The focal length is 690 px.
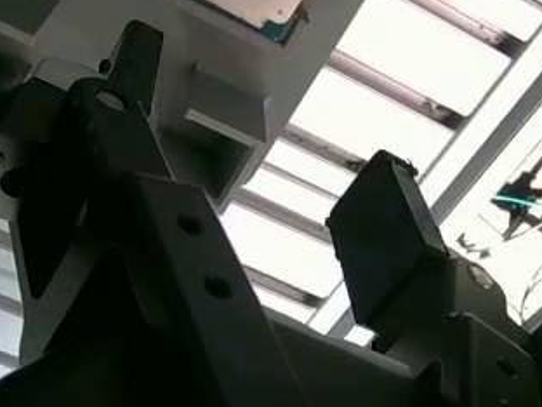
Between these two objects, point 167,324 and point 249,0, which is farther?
point 249,0

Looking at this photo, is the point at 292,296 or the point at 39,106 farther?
the point at 292,296

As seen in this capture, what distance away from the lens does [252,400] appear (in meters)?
0.067

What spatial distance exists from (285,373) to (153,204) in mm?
27

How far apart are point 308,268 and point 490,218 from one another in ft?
3.489

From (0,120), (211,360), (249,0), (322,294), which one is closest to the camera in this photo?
(211,360)

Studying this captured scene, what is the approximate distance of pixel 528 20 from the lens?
286 millimetres

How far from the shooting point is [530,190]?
1321 mm

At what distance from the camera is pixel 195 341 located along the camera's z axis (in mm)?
71

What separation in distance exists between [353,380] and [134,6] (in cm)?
21.4

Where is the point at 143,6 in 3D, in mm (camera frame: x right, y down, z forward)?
(-51, -79, 267)

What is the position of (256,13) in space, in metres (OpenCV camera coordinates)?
(-0.006, -0.072, 0.257)

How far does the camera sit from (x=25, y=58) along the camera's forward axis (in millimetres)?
278

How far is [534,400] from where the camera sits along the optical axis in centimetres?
9.2

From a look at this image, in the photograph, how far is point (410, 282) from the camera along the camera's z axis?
0.421ft

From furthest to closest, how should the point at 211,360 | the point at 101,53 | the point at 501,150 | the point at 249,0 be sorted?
the point at 501,150
the point at 101,53
the point at 249,0
the point at 211,360

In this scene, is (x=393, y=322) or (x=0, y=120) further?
(x=393, y=322)

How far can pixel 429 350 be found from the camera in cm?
10.7

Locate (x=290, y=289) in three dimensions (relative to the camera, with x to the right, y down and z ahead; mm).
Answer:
(10, 44, 363)

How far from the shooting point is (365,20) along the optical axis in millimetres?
281

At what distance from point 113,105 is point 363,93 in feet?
0.673

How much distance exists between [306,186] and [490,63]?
9.8 cm

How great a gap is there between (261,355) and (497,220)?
1.342 m
